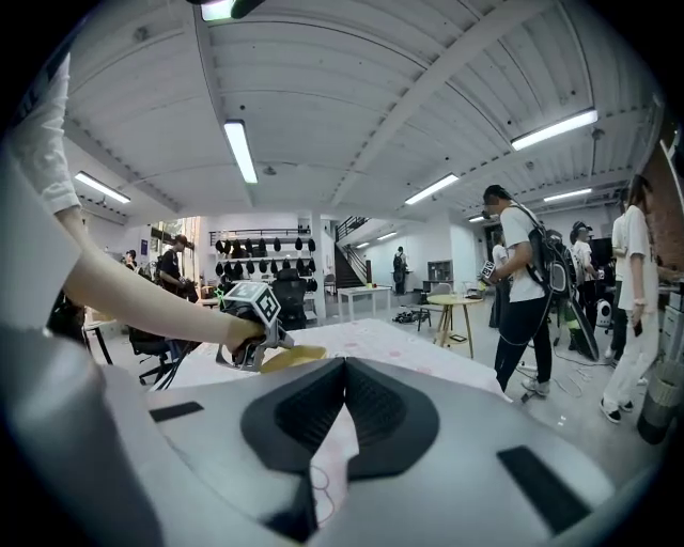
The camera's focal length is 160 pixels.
Which has the larger distance to the camera, the surface at (449,162) or the surface at (335,312)? Reply in plain English.
The surface at (335,312), by depth.
Give the 3D distance separating the surface at (372,251) and the surface at (330,319). Reply in plain English.
Close to 14 feet.
The surface at (406,234) is how far from the surface at (449,162)? Reply in plain English.
Around 11 feet.
I need to know which of the surface at (477,321) and the surface at (208,222) is farther from the camera. Reply in plain English.
The surface at (208,222), it's more distant.
How much distance separates the camera from the surface at (406,234)? Reply in plain English.
Roughly 19 feet from the viewpoint.
